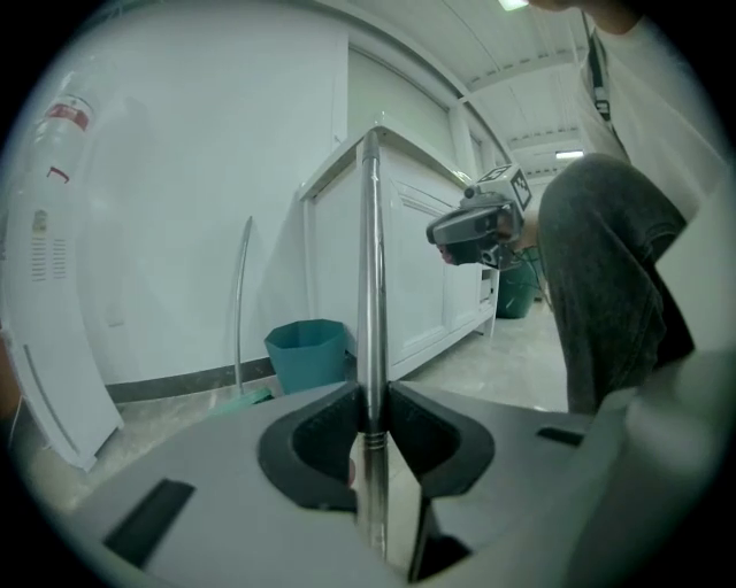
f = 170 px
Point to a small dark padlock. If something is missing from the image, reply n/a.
n/a
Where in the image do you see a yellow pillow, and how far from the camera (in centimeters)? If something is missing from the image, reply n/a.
n/a
What distance is the spot at column 397, row 298 from the camera at? Round it.
41 cm
Which one is deeper in the image, the spot at column 514, row 214 or the spot at column 404, row 404?
the spot at column 514, row 214
So how far away from us is the handle at column 370, row 277 in this picture? Round it. If something is missing from the image, reply n/a.
11 cm
